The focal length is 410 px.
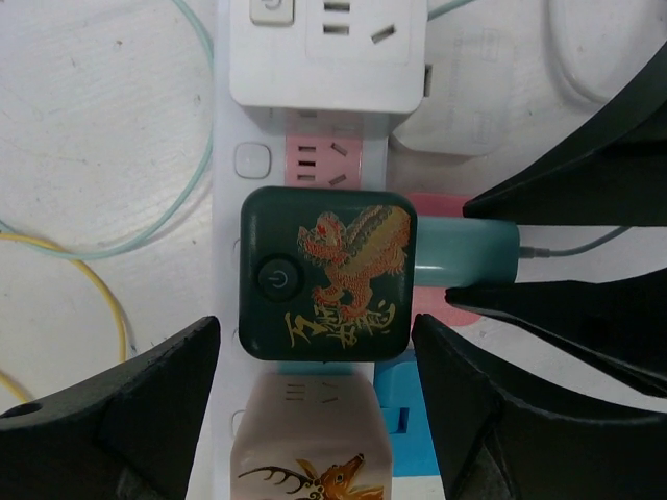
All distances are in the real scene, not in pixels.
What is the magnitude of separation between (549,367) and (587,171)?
148mm

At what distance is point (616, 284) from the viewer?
0.095 metres

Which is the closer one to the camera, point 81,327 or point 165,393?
point 165,393

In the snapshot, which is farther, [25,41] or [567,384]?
[567,384]

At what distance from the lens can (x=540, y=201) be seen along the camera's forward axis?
148mm

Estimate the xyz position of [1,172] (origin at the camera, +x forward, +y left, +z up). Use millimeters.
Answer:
(202, 171, 41)

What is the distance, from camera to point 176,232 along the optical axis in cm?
21.0

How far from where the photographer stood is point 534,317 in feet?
0.401

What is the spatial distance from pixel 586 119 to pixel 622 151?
0.404 ft

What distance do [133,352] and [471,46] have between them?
238mm

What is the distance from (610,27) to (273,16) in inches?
7.42

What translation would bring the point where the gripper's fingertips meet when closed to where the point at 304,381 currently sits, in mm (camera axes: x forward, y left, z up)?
(33, 8, -33)

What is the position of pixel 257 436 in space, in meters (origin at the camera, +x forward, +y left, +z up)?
(0.141, 0.029, -0.064)

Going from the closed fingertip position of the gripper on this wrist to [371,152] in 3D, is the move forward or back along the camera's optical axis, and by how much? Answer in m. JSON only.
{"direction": "forward", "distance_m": 0.036}

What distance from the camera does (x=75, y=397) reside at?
3.10 inches

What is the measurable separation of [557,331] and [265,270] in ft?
0.283

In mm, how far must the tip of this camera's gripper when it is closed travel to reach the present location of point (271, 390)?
47

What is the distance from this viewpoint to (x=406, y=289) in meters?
0.131

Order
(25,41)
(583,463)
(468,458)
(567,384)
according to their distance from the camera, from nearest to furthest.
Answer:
(583,463), (468,458), (25,41), (567,384)

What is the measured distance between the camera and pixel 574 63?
208 millimetres

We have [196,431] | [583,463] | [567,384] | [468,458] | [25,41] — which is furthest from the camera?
[567,384]

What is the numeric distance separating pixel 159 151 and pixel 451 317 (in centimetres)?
17.1

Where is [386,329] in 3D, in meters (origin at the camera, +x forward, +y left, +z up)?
(0.132, -0.015, -0.025)

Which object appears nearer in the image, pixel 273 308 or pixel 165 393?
pixel 165 393

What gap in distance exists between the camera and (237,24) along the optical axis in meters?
0.117

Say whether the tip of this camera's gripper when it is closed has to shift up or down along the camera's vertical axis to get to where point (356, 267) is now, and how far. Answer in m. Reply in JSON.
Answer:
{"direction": "up", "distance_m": 0.020}

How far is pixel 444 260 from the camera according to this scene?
14.8 cm
